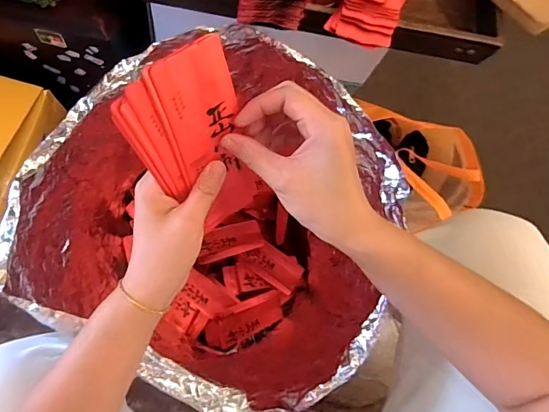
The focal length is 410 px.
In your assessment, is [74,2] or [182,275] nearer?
[182,275]

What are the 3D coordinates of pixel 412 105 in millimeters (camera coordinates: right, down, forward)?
(313, -244, 1022)

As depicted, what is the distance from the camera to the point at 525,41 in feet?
3.606

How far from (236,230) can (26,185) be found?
1.453ft

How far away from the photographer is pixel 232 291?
0.740 metres

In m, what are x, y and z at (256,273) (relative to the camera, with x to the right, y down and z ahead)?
(-0.039, 0.114, 0.751)

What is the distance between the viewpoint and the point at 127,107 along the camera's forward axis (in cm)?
25.1

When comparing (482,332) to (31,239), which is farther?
(31,239)

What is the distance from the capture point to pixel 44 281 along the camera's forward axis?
1.332ft

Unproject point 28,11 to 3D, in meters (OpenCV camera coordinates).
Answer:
(-0.314, -0.247, 0.458)

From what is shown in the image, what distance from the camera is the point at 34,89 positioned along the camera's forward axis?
20.99 inches

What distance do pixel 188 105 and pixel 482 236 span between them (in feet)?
1.079

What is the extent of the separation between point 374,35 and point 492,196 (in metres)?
0.782

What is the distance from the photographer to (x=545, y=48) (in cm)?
111.8

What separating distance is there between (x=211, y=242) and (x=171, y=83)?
0.513 metres

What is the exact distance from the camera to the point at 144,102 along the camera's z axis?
255mm

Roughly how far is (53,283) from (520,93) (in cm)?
113.2

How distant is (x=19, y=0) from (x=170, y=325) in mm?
549

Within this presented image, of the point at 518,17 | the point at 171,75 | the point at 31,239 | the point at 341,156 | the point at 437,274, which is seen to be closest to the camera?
the point at 171,75

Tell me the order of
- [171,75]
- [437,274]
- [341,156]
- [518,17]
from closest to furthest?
[171,75] < [341,156] < [437,274] < [518,17]

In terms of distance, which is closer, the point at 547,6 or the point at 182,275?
the point at 182,275

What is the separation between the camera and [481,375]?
36.9 cm

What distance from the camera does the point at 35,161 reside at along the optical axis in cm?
36.0
